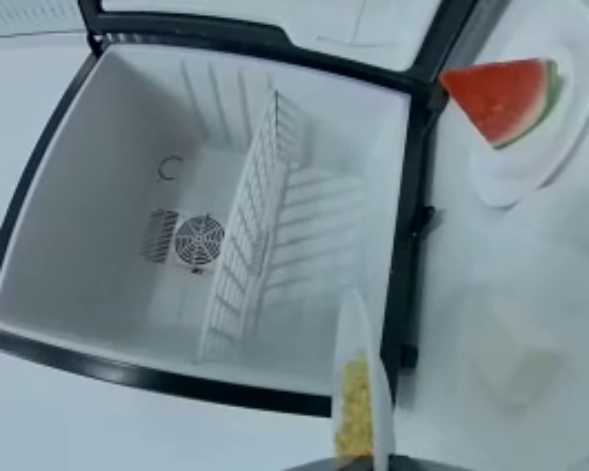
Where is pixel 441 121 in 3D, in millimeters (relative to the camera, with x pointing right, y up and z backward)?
(187, 159, -416)

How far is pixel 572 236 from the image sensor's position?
0.419 feet

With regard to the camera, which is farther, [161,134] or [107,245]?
[161,134]

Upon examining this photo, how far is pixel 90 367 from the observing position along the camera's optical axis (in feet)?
0.99

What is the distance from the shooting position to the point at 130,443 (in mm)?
585

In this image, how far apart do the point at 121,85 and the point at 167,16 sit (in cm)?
13.9

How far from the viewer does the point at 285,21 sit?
0.36 meters

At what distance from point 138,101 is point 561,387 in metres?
0.61

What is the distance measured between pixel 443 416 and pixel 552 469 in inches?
6.16

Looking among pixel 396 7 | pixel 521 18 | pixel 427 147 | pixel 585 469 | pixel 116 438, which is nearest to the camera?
pixel 585 469

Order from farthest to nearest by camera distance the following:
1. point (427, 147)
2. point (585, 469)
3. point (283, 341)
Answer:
point (283, 341), point (427, 147), point (585, 469)

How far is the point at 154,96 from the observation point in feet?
1.70

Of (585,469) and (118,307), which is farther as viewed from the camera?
(118,307)

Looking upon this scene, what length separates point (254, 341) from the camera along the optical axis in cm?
50.7

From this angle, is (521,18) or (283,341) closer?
(521,18)

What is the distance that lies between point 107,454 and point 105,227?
450 mm

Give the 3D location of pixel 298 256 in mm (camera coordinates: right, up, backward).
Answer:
(6, -34, -558)

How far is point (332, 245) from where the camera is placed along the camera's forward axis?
0.56 metres

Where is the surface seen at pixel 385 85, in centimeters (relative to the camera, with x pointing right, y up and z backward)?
(11.1, 20.1, -42.3)

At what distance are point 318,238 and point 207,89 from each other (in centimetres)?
28.3

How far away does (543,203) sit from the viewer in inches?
5.98

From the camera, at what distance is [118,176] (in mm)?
520

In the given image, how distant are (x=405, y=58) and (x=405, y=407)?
0.38m
